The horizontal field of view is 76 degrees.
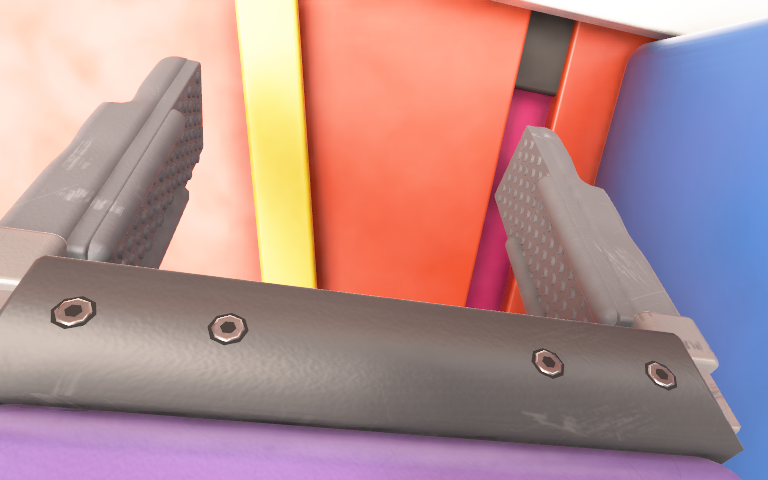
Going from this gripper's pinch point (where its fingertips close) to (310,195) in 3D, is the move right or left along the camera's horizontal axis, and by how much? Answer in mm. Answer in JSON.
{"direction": "left", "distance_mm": 23}

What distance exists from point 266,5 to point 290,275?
10.1 centimetres

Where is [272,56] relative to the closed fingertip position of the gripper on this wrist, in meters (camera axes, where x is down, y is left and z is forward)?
(-0.035, 0.035, 0.029)

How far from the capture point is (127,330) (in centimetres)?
5.8

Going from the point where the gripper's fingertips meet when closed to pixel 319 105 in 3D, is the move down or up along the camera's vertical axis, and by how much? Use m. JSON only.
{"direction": "up", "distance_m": 0.023}

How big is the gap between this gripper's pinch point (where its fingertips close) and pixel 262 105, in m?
0.05

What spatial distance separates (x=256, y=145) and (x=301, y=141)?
17mm

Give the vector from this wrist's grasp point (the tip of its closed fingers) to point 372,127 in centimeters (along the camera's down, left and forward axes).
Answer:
(-1.5, -0.1, 5.3)

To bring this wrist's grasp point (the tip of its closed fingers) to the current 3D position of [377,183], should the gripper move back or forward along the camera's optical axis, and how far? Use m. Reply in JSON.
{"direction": "forward", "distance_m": 0.059}

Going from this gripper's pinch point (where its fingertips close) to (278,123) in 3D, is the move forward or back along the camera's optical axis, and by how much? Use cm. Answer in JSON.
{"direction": "forward", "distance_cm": 3.5}

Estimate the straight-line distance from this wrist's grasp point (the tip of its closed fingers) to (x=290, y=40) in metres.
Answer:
0.06

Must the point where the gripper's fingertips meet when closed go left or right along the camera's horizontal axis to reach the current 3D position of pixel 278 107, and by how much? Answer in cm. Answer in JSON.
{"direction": "left", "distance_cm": 3.3}

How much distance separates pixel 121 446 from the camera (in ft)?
0.16

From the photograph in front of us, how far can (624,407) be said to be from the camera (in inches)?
2.57

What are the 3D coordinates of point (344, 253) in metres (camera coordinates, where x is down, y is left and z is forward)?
(0.006, 0.017, 0.215)

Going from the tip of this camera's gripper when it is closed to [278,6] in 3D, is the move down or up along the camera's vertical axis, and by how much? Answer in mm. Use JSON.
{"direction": "up", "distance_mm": 52}

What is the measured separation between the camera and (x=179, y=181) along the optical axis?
0.13 m

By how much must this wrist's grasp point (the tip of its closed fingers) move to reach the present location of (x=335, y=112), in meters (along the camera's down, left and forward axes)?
(-0.020, 0.014, 0.050)

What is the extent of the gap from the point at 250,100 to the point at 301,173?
3.2 centimetres

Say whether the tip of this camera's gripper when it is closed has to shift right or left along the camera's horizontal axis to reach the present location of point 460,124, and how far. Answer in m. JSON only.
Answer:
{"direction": "right", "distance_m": 0.039}
